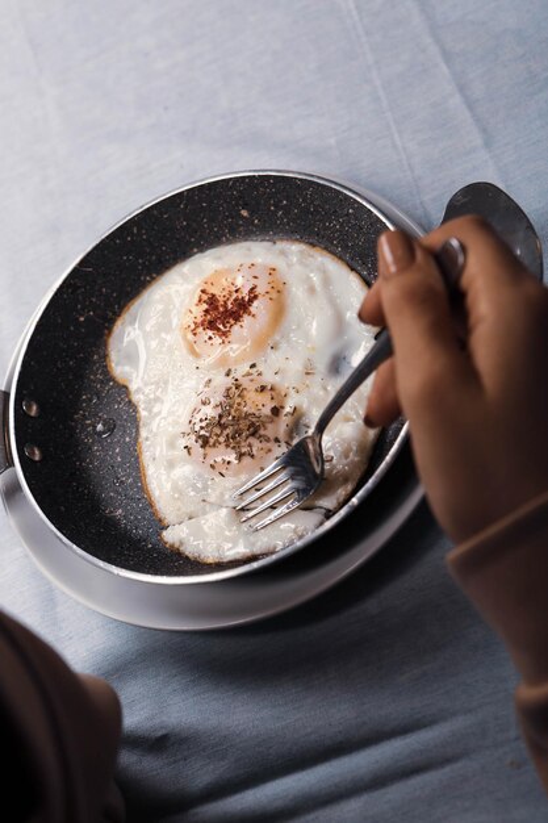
**Question:** Find the difference in distance from the camera, the fried egg at (242, 385) versus the fork handle at (384, 342).
**Answer:** 13.7 cm

**Question:** Is it the spot at pixel (138, 300) or the metal fork at (309, 447) that's farther from the camera?
**Answer:** the spot at pixel (138, 300)

**Question:** What is the depth value of the spot at pixel (249, 702)?
**Answer:** 58.2 cm

**Question:** So how far away from us is the spot at pixel (258, 429) in this picture?
**Answer:** 63.3 cm

**Question:** 40 cm — is the spot at pixel (423, 103) closer than that to the camera? Yes or no?
**Answer:** no

